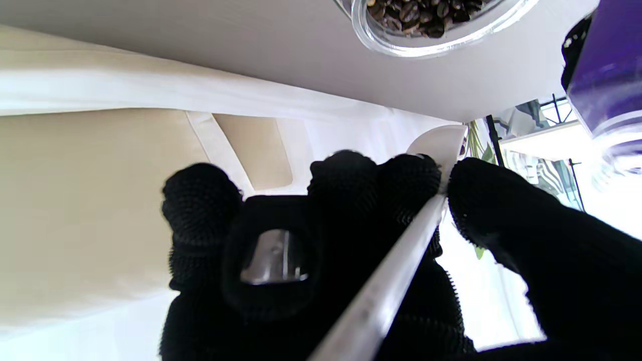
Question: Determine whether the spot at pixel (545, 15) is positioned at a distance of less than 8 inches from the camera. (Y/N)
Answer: N

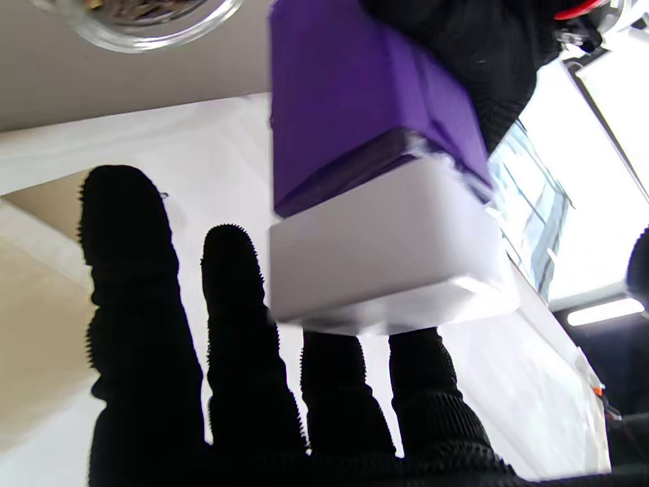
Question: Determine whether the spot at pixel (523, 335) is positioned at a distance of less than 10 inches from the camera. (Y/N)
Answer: N

